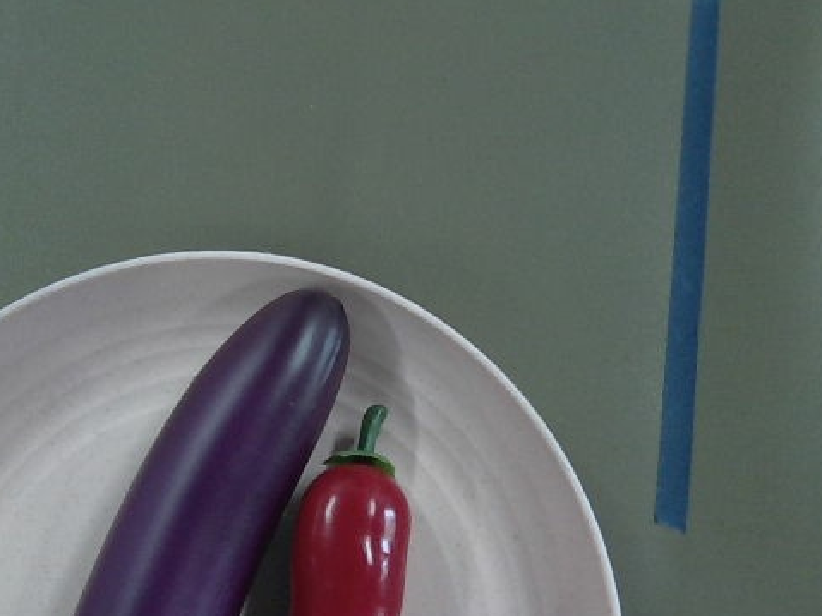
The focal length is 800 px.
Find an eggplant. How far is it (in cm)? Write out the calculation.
Position in the image: (191, 532)
Edges: (115, 519), (253, 576)
Span in the image = √((253 - 115)² + (576 - 519)²) = 149 px
Real span ≈ 3.9 cm
Distance from the camera = focal length · real span / span in the image = 800 · 3.9 / 149 = 20.9 cm
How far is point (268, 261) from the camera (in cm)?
22.9
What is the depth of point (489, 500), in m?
0.233
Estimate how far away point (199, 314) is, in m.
0.239
